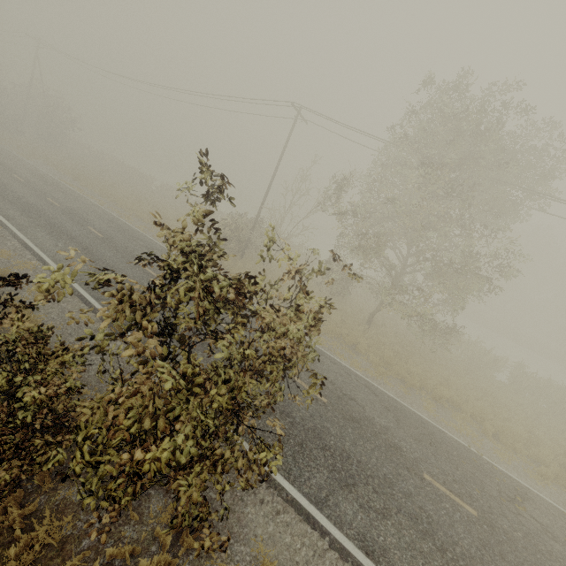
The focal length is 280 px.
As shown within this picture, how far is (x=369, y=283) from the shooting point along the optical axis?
843 inches

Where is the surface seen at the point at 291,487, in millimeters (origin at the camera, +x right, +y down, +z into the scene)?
(200, 4872, 6734)

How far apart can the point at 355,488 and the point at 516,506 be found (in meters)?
5.94

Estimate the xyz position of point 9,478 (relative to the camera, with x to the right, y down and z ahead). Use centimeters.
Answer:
(-405, 290, 419)

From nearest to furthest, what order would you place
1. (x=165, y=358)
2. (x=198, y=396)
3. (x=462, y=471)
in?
(x=165, y=358) < (x=198, y=396) < (x=462, y=471)

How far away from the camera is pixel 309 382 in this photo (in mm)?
10734

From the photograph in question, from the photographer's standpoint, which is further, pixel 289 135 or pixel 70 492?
pixel 289 135

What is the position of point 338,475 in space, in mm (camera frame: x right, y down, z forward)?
(1459, 5076, 7469)

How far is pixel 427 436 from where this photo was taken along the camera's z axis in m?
10.5

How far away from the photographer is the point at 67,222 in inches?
635

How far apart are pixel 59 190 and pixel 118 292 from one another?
24.0 m

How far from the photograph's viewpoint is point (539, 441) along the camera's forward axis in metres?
12.8

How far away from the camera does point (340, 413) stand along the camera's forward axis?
9758 millimetres

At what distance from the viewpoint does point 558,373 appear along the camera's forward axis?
32281mm

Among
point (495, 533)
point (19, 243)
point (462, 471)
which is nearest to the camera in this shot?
point (495, 533)

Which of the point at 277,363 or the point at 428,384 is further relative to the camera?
the point at 428,384

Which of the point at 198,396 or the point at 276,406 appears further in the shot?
the point at 276,406

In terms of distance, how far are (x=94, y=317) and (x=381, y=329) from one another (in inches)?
662

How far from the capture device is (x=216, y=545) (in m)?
4.22

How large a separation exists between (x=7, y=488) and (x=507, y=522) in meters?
11.9

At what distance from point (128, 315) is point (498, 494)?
12.3 meters

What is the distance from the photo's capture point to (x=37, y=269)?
1127cm
